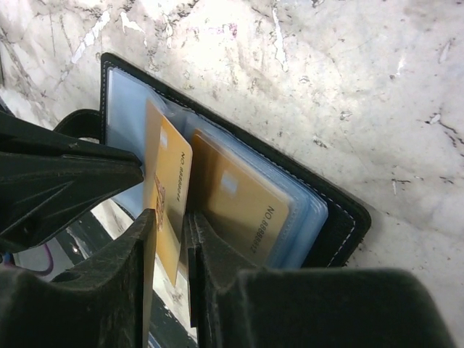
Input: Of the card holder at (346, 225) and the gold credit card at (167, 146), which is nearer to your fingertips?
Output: The gold credit card.
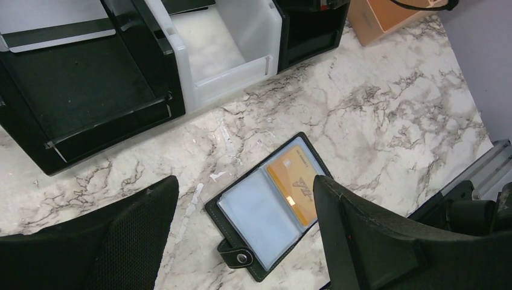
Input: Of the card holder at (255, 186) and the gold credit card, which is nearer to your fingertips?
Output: The card holder.
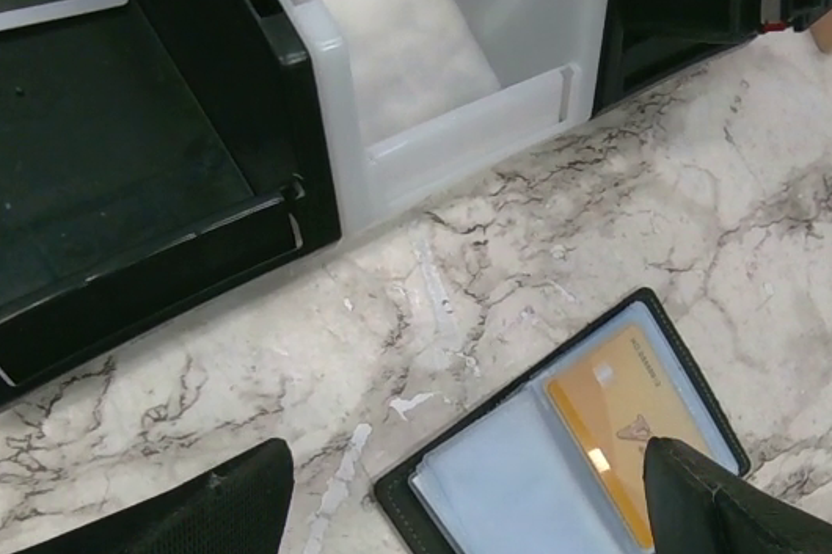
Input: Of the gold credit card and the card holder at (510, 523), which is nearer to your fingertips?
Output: The card holder.
